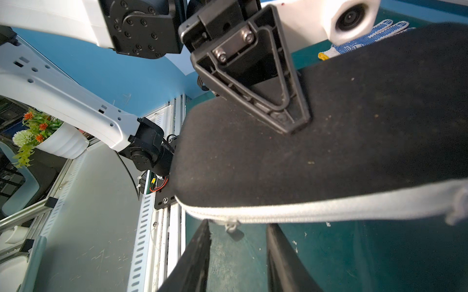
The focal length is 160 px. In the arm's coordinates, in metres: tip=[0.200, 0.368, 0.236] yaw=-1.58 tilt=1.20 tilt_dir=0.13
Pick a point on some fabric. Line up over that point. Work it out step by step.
Fabric: pixel (384, 138)
Going straight down, the gripper lands at: (235, 231)
Error right in the image ≈ 0.078 m
Error up in the image ≈ 0.024 m
Image right, in the arm's axes = (cos(yaw), sin(yaw)) = (cos(-1.58), sin(-1.58)) = (-0.009, -1.000)
Image up, in the arm's axes = (-sin(yaw), cos(yaw)) = (1.000, -0.009)
Move = error right × image right + error up × image up = 0.078 × (-0.009, -1.000) + 0.024 × (1.000, -0.009) = (0.023, -0.078) m
Goal = tip + move = (0.200, 0.368) + (0.023, -0.078) = (0.223, 0.290) m
Length of the move = √(0.023² + (-0.078)²) = 0.081 m
Lined up already (within 0.02 m)? 0.081 ≥ 0.02, so no
